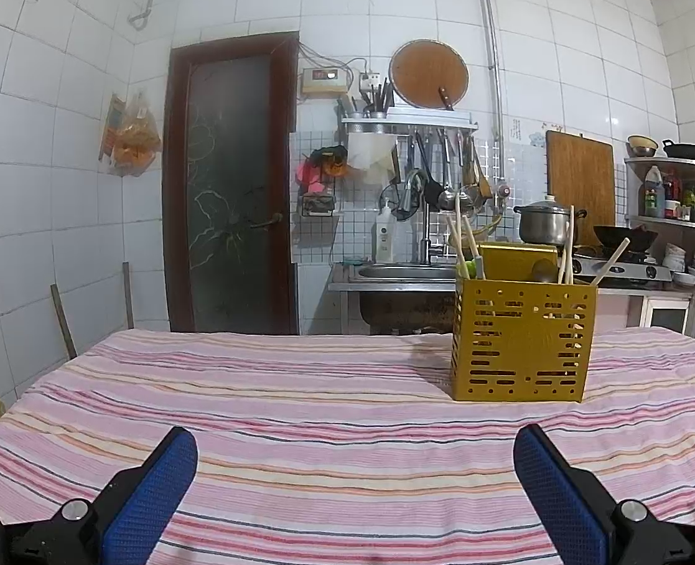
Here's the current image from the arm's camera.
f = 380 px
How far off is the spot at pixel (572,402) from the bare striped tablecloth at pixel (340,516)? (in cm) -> about 28.9 centimeters
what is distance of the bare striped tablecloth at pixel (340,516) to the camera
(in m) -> about 0.214 meters
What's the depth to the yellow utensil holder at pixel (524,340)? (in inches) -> about 14.3 inches
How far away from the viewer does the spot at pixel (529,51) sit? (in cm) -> about 156.9 centimeters
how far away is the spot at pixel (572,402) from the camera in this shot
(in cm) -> about 35.4 centimeters
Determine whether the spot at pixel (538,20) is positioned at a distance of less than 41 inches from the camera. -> no
